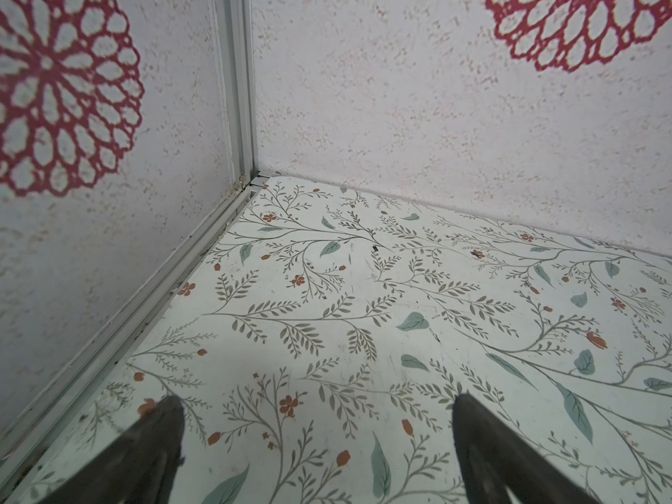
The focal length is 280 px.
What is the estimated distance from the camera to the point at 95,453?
0.166 m

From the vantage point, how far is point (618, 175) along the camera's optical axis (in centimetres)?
39.5

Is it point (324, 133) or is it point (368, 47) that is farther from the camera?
point (324, 133)

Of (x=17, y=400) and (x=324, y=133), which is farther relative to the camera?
(x=324, y=133)

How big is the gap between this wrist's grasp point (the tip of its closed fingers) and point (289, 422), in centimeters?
12.0

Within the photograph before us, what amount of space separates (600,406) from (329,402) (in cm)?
21.5

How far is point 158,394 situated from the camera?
19.6 centimetres

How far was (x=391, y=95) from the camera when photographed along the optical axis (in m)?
0.386

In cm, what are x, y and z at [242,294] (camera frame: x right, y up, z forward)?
(-9.1, -3.8, 26.7)

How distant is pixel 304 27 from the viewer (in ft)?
1.178

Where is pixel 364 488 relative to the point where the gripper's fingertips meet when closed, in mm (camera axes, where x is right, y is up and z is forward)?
(23, -86, 81)

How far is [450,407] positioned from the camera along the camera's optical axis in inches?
8.56

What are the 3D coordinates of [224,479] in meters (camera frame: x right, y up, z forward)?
(-0.067, -0.128, 0.169)

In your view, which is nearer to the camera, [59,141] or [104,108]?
[59,141]

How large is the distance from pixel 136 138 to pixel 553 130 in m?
0.491

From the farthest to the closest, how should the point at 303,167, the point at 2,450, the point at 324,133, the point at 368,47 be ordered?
the point at 303,167, the point at 324,133, the point at 368,47, the point at 2,450

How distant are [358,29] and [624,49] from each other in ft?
0.952

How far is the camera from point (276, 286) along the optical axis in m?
0.279

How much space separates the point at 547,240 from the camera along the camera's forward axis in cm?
39.1

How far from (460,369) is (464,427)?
0.556 feet

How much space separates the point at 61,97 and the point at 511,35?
0.441 m

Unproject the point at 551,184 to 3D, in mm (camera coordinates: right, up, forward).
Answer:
(304, 90, 416)

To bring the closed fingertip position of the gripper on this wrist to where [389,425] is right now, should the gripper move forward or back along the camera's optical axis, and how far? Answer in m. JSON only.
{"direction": "forward", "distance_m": 0.108}

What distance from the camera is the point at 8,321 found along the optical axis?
0.634ft

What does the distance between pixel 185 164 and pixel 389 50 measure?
11.50 inches

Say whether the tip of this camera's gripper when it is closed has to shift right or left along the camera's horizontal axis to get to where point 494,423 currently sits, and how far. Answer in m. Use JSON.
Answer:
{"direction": "right", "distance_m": 0.048}

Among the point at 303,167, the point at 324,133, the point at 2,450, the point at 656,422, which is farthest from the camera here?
the point at 303,167
